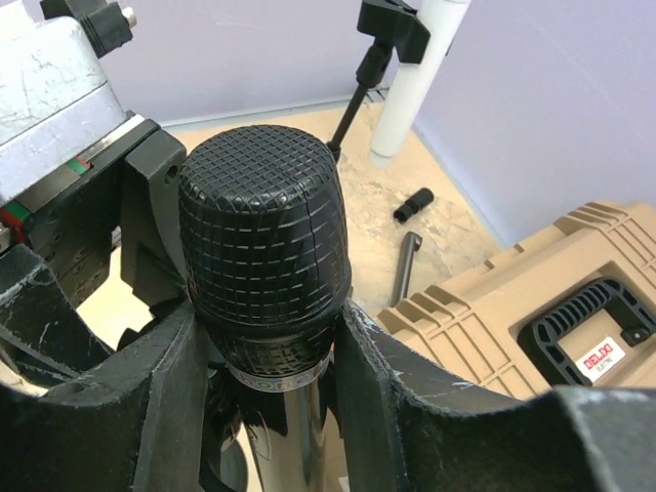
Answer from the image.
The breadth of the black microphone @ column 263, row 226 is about 3.9 centimetres.
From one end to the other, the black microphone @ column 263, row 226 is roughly 7.5 centimetres.
